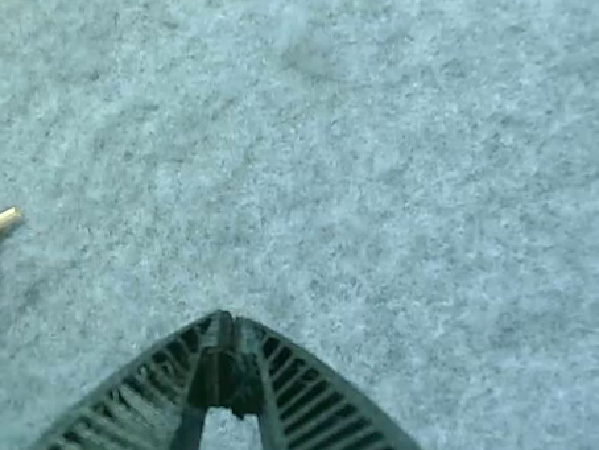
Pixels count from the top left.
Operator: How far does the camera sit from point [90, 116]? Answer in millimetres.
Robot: 205mm
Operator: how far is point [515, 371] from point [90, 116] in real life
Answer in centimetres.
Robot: 15.6cm
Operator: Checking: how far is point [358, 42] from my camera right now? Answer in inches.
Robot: 7.6in
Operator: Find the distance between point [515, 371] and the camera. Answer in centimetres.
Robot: 15.1cm
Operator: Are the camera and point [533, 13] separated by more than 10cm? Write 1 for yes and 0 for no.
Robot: 1
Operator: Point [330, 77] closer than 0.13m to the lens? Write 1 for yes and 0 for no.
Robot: 0
